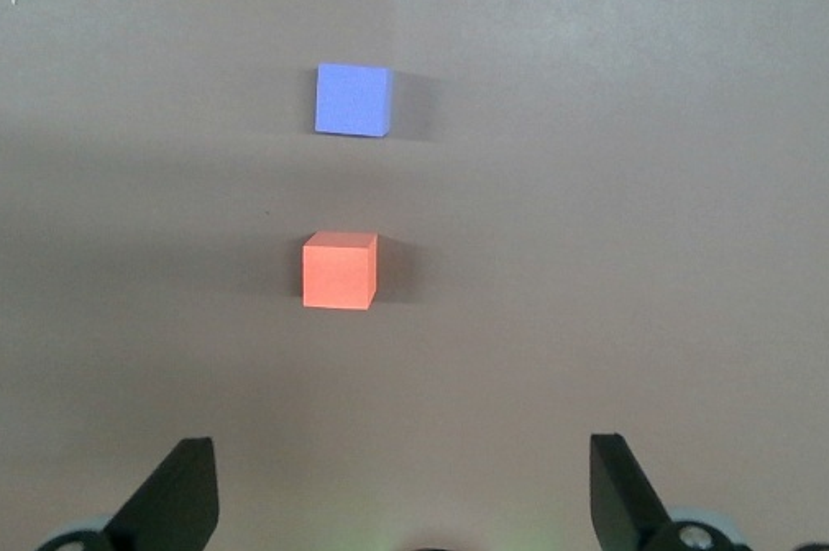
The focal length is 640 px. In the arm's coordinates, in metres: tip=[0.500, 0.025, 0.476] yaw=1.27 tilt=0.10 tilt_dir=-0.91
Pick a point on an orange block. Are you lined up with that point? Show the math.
Orange block: at (337, 258)
Going straight down, the gripper lands at: (458, 179)
Gap right in the image: about -0.112 m
Gap up in the image: about -0.065 m
Image right, in the arm's axes = (cos(yaw), sin(yaw)) = (cos(1.27), sin(1.27)) = (0.296, 0.955)
Image up, in the arm's axes = (-sin(yaw), cos(yaw)) = (-0.955, 0.296)
Move = gap right * image right + gap up * image up = -0.112 * (0.296, 0.955) + (-0.065) * (-0.955, 0.296) = (0.029, -0.126) m
Goal = tip + move = (0.500, 0.025) + (0.029, -0.126) = (0.529, -0.101) m
Length of the move = sqrt(0.029^2 + (-0.126)^2) = 0.129 m
Lined up (within 0.02 m)? 0.129 >= 0.02, so no
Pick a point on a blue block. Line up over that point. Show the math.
Blue block: at (352, 91)
Going straight down, the gripper lands at: (458, 179)
Gap right in the image: about -0.091 m
Gap up in the image: about 0.088 m
Image right, in the arm's axes = (cos(yaw), sin(yaw)) = (cos(1.27), sin(1.27)) = (0.296, 0.955)
Image up, in the arm's axes = (-sin(yaw), cos(yaw)) = (-0.955, 0.296)
Move = gap right * image right + gap up * image up = -0.091 * (0.296, 0.955) + 0.088 * (-0.955, 0.296) = (-0.111, -0.061) m
Goal = tip + move = (0.500, 0.025) + (-0.111, -0.061) = (0.389, -0.036) m
Length of the move = sqrt((-0.111)^2 + (-0.061)^2) = 0.127 m
Lined up to begin with (within 0.02 m)? 0.127 >= 0.02, so no
